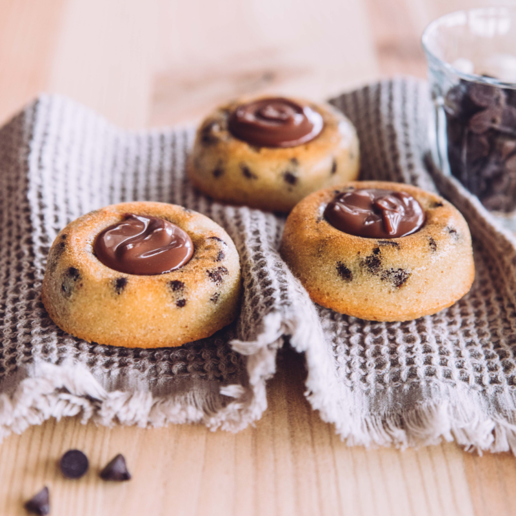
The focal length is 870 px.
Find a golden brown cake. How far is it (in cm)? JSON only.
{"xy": [142, 277], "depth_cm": 30.3}
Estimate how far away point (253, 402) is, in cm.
29.3
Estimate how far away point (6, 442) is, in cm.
29.4
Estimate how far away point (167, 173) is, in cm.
41.5
